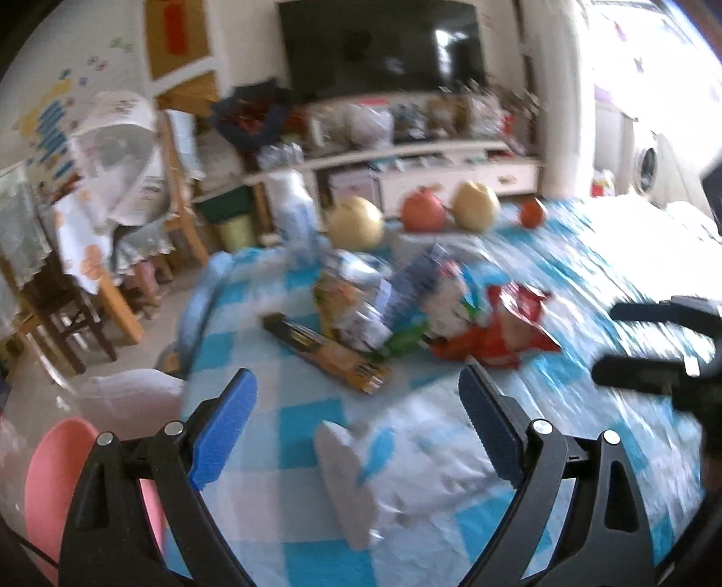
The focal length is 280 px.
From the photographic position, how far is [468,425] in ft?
0.51

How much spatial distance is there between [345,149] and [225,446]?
4.571 feet

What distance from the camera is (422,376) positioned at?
21.7cm

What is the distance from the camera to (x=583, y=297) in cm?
24.9

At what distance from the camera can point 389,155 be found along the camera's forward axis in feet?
4.08

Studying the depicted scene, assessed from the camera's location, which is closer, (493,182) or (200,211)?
(200,211)

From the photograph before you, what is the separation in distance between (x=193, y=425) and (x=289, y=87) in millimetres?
1627

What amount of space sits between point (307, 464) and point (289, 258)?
273mm

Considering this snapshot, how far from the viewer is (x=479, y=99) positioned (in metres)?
1.14

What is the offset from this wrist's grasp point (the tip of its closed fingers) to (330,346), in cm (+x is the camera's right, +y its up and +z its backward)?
(-2.3, -1.0, -10.9)

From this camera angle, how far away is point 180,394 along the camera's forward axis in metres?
0.23

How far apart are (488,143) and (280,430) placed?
165.0cm

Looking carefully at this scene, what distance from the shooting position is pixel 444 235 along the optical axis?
14.77 inches

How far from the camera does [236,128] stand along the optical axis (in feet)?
3.41

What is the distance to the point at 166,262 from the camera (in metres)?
1.45

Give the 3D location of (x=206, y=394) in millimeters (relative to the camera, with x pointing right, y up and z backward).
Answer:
(-144, -96, -226)

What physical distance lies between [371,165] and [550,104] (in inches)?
49.65

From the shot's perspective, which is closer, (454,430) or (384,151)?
(454,430)

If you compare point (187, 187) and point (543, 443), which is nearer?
point (543, 443)

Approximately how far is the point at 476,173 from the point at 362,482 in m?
1.60

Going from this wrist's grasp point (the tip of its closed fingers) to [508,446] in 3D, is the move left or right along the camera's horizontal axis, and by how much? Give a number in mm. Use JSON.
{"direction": "right", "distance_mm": 46}

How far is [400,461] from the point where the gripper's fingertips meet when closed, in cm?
6.8

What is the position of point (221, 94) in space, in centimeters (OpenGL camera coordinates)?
(-74.8, 110.8, -109.1)

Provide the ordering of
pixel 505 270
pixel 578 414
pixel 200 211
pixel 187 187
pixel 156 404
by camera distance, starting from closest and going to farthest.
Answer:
pixel 578 414 < pixel 156 404 < pixel 505 270 < pixel 187 187 < pixel 200 211

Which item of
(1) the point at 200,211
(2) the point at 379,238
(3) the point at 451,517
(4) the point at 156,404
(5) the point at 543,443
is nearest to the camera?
(5) the point at 543,443

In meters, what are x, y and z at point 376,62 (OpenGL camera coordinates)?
(0.108, 1.282, -1.122)

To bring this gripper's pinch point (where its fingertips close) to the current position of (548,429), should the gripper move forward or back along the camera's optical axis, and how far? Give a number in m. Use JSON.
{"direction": "back", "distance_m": 0.069}
